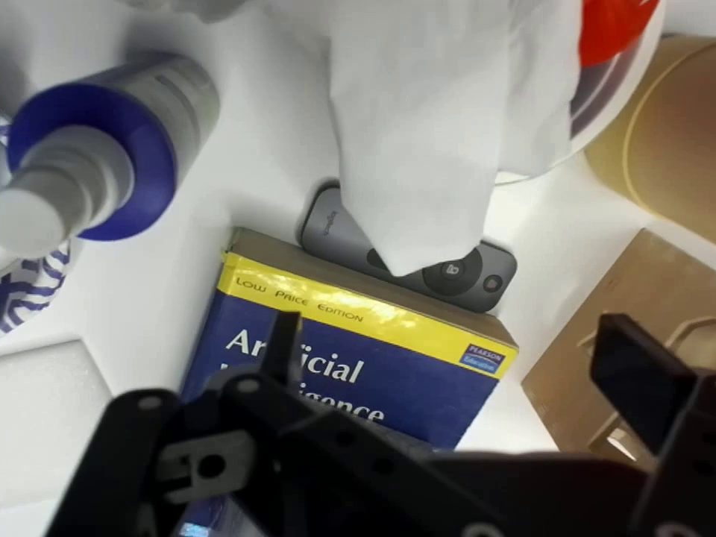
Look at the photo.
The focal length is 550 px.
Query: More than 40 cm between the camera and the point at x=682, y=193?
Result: No.
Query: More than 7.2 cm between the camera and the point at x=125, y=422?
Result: Yes.
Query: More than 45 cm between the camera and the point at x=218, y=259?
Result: No.
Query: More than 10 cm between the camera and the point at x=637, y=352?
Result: Yes.
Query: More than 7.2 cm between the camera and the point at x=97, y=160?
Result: Yes.
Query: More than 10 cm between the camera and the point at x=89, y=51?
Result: Yes.
